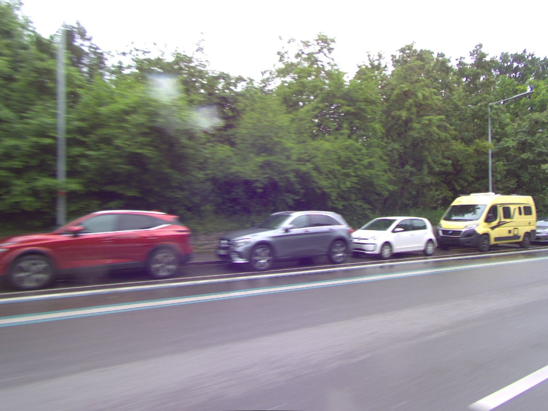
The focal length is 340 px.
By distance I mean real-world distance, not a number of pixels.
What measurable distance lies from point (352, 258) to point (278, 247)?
292 centimetres

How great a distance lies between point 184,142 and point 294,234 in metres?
5.21

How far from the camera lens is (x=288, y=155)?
1314 cm

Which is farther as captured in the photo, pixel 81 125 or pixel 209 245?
pixel 209 245

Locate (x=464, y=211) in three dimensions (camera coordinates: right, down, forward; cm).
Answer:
(932, 26, 1675)

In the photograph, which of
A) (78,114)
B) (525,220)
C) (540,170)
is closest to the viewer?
(78,114)

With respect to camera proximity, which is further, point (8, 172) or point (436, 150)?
point (436, 150)

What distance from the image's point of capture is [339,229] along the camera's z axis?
11.0m

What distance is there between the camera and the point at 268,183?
587 inches

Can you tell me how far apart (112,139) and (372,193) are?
533 inches

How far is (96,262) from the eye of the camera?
7395 mm

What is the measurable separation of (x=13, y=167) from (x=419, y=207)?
64.0 ft

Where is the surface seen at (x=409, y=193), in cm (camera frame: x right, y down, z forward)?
(895, -74, 2252)

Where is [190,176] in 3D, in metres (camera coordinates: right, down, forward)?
(-2.99, -1.01, 12.07)

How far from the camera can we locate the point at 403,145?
64.6ft

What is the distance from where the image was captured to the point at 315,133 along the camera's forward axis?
16.8 m

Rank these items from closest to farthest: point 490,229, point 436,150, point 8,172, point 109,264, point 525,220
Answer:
point 109,264
point 8,172
point 490,229
point 525,220
point 436,150

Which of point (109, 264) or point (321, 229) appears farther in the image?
point (321, 229)

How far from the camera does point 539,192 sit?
25.3 metres

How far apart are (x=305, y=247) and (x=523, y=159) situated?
26260 mm

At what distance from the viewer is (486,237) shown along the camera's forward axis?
15.1m

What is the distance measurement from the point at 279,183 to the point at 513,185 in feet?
70.3

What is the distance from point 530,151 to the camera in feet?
77.9
